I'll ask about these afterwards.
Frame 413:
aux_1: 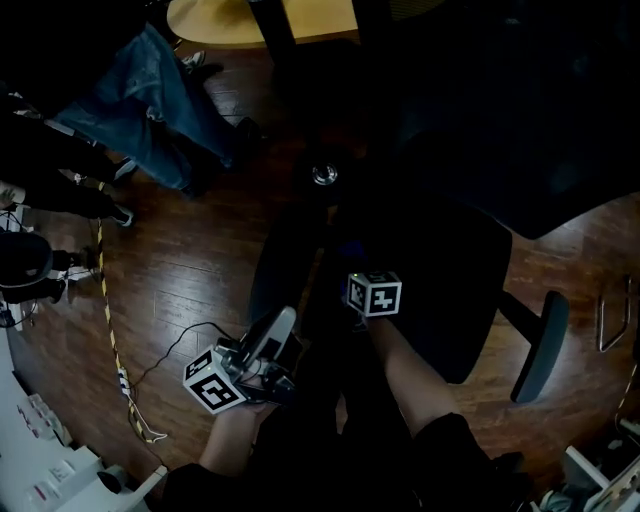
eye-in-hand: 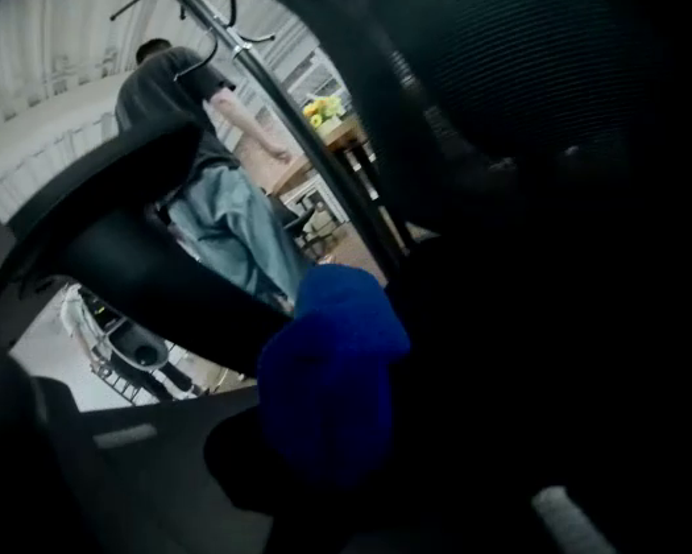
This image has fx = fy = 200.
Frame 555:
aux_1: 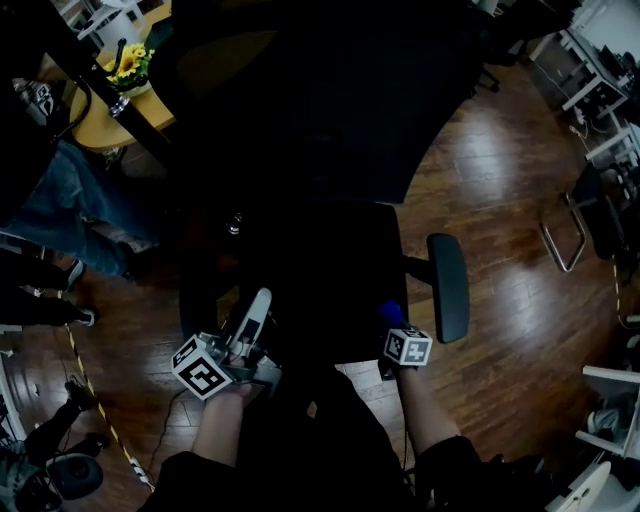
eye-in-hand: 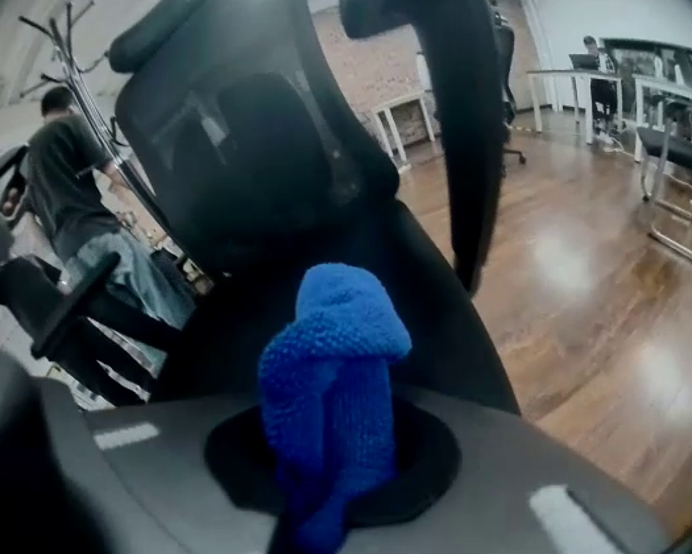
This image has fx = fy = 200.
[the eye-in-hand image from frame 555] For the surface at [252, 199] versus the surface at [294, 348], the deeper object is the surface at [252, 199].
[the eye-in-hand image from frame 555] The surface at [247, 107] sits 24cm from the camera.
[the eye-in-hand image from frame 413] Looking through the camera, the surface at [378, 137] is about 15cm away.
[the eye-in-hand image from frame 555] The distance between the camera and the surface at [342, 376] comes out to 6cm.
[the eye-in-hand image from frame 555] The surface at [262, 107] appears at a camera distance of 24cm.
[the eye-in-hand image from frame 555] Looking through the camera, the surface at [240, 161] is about 28cm away.
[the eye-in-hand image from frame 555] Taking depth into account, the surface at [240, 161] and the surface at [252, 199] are 7cm apart.
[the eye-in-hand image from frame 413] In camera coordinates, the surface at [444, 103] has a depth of 11cm.
